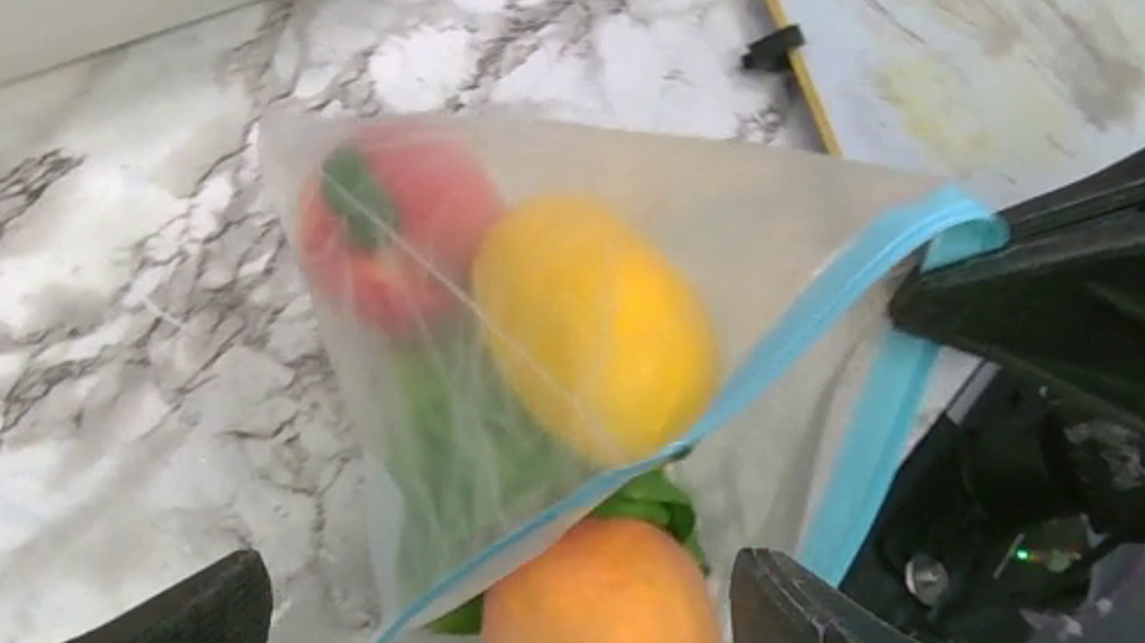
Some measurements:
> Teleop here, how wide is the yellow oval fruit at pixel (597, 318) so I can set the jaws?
Side to side, the width of the yellow oval fruit at pixel (597, 318) is about 5.4 cm.
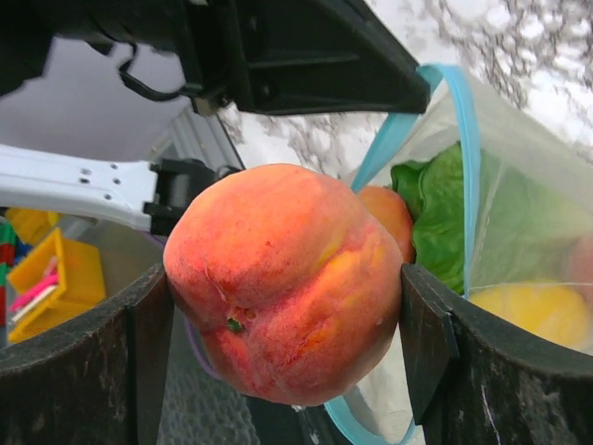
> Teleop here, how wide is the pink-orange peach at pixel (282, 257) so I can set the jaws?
Side to side, the width of the pink-orange peach at pixel (282, 257) is about 7.1 cm.
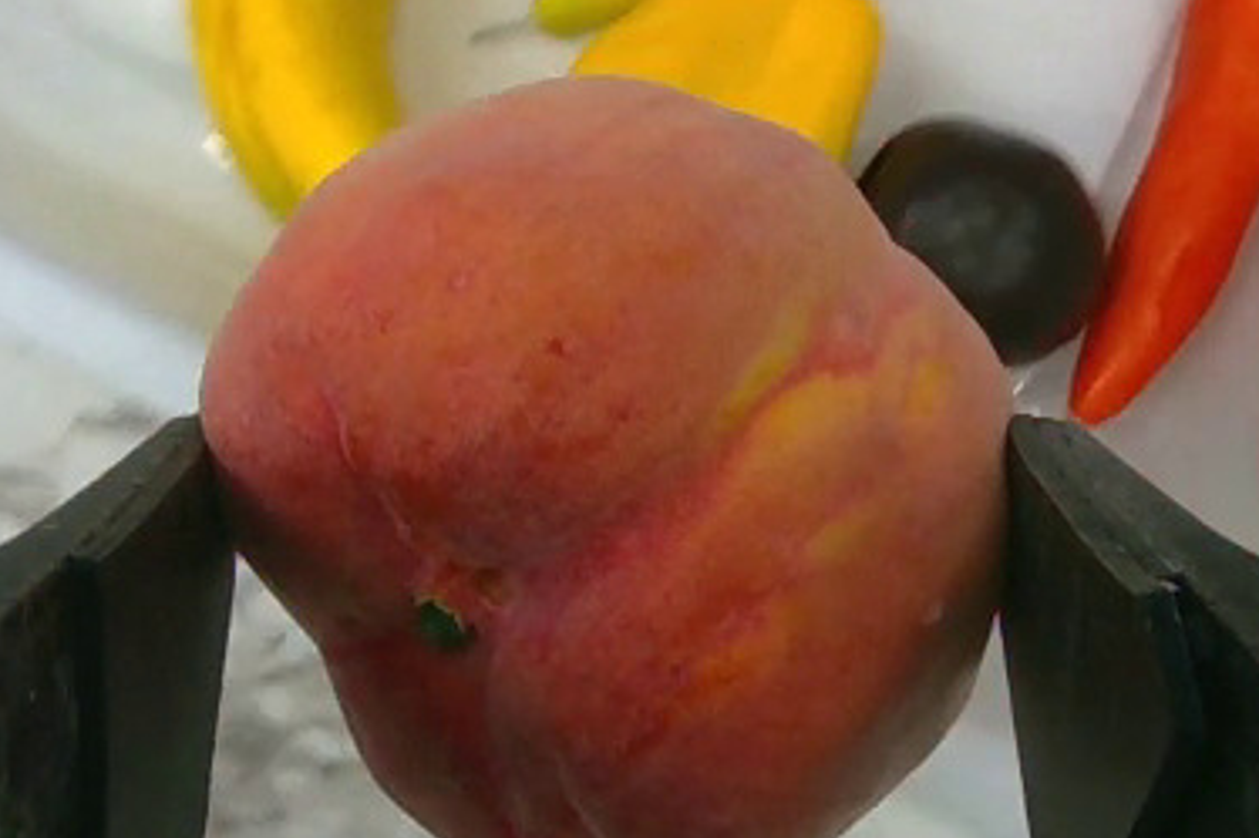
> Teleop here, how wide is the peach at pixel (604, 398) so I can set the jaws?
Side to side, the width of the peach at pixel (604, 398) is about 6.5 cm.
